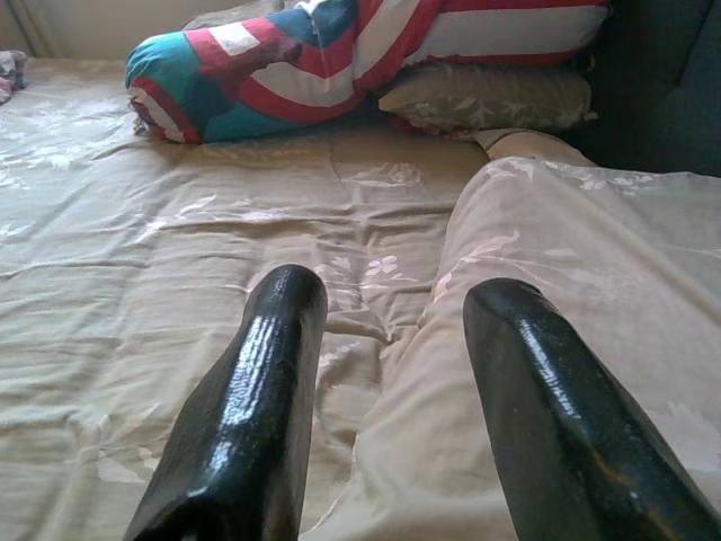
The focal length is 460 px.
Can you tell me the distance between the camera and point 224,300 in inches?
21.33

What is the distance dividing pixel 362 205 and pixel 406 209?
0.230 ft

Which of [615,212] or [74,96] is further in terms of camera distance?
[74,96]

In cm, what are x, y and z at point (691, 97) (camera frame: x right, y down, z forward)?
(48.0, -26.0, 66.9)

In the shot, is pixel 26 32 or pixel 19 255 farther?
pixel 26 32

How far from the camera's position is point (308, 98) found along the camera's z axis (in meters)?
0.83

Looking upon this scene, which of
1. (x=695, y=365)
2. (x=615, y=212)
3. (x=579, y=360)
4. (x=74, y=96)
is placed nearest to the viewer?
(x=579, y=360)

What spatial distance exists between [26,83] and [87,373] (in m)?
0.97

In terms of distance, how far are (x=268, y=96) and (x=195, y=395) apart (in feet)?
2.73

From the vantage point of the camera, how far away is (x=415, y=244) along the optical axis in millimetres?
652

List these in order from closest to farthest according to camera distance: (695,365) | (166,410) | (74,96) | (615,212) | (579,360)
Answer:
1. (579,360)
2. (695,365)
3. (166,410)
4. (615,212)
5. (74,96)

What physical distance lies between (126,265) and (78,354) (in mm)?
155

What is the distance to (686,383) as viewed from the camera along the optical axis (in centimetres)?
31.2

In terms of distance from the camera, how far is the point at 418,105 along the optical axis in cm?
84.0

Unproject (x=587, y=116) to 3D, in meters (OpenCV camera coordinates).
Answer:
(0.434, -0.308, 0.891)

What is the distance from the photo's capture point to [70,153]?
2.665 feet

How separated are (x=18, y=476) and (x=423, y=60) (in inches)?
31.34

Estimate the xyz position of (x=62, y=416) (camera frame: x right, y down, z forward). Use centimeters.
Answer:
(-27.0, 12.7, 39.7)

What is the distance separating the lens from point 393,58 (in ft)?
2.60

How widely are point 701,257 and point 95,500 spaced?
1.868ft

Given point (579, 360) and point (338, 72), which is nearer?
point (579, 360)

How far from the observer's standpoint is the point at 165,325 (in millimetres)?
498

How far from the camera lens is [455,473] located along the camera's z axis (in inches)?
10.11
